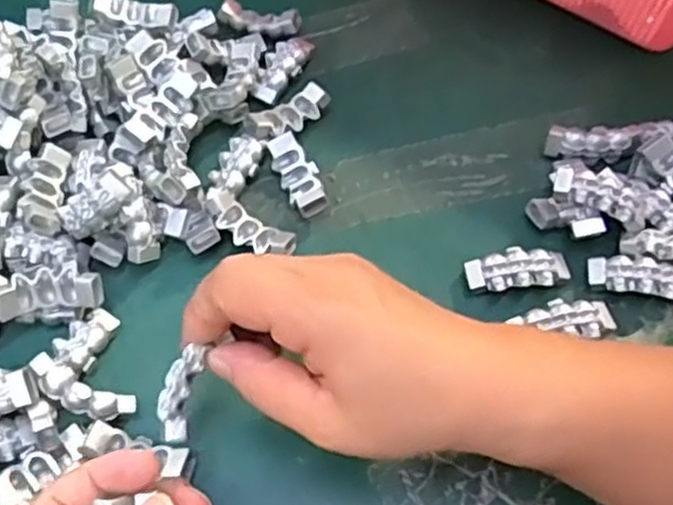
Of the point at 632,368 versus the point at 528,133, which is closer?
the point at 632,368

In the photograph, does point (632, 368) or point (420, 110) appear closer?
point (632, 368)

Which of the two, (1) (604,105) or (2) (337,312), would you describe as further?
(1) (604,105)

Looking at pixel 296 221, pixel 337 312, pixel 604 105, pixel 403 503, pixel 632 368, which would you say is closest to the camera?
pixel 337 312

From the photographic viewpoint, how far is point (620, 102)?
0.426 metres

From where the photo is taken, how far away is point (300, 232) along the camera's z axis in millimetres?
372

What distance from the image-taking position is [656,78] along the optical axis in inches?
17.14

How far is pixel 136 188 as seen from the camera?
0.336 meters

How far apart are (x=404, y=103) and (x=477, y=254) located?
3.83 inches

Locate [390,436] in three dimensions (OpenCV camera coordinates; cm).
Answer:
(1.8, 6.4, 25.8)

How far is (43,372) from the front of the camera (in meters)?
0.300

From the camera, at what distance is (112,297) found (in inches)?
13.69

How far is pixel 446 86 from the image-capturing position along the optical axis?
1.349 ft

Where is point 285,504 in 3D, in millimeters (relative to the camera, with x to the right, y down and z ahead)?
(-22, 107, 313)

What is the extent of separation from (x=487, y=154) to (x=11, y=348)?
261 mm

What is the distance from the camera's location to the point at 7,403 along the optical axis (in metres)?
0.294

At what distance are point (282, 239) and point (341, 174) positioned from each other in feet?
0.183

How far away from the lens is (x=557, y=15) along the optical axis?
0.442 m

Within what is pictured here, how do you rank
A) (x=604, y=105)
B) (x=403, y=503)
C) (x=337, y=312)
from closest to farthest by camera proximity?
(x=337, y=312), (x=403, y=503), (x=604, y=105)

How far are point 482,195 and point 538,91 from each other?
0.077 metres

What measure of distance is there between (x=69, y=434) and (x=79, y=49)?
8.05 inches

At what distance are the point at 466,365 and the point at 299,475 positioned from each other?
10.2 cm

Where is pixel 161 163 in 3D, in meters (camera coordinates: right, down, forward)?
(-0.090, -0.046, 0.366)
